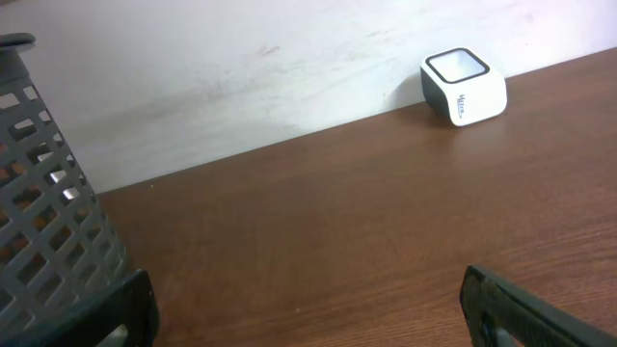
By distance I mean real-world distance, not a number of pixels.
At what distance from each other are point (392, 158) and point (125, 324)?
1.395ft

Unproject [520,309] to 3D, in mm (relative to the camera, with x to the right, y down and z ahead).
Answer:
(47, 30, 69)

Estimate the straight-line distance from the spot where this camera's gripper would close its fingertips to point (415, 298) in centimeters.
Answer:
20.8

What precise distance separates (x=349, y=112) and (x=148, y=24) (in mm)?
389

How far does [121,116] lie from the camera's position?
608 mm

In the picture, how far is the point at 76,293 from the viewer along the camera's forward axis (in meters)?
0.286

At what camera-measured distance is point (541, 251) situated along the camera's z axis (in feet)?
0.888

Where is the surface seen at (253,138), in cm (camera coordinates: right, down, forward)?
(-11.6, -7.3, 63.8)

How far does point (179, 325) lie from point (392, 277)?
8.55 inches

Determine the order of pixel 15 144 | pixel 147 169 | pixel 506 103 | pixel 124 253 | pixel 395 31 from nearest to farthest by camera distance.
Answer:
pixel 15 144
pixel 124 253
pixel 506 103
pixel 395 31
pixel 147 169

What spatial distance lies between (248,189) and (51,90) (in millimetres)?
431

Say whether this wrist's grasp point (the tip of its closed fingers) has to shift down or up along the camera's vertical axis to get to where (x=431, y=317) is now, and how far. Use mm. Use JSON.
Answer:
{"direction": "down", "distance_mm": 81}

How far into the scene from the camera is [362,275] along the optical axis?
30.3cm

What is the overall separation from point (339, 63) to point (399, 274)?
0.409 metres

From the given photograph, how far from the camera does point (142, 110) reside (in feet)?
1.980

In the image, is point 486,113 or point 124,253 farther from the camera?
point 486,113

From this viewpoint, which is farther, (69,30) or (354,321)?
(69,30)

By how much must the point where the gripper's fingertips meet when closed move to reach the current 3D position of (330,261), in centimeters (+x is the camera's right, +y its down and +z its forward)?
(2.2, 5.8, 23.4)

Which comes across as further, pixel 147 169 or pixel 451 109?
pixel 147 169

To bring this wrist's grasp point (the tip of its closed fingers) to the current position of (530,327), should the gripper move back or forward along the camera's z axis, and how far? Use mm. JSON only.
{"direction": "back", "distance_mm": 30}

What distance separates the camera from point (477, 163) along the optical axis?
1.308 ft

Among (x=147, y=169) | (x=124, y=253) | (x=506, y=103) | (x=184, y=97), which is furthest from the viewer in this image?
(x=147, y=169)

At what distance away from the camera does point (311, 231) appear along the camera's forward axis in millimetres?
378

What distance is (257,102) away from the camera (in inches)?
23.73

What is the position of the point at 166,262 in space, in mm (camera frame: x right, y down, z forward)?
(-188, 115, 407)

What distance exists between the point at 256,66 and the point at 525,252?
491 mm

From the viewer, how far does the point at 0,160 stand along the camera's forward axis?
23.5 cm
